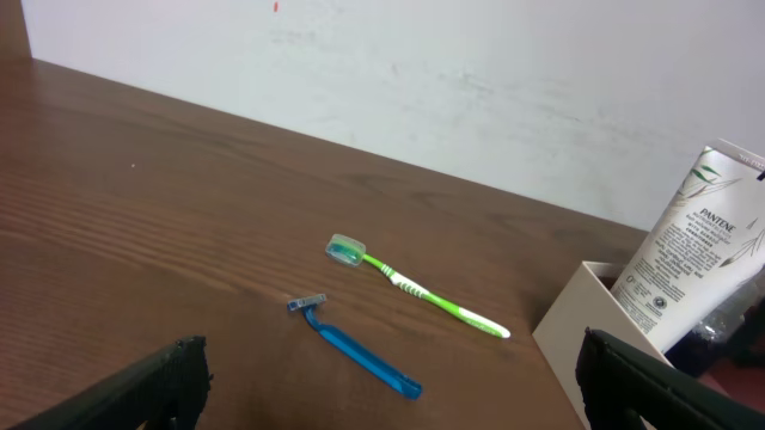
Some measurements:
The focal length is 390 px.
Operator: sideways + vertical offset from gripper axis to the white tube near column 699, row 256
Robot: The gripper should go 19.7 cm right and 5.6 cm down.
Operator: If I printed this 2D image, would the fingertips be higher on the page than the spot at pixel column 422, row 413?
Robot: Yes.
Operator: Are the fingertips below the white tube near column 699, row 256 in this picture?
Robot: Yes.
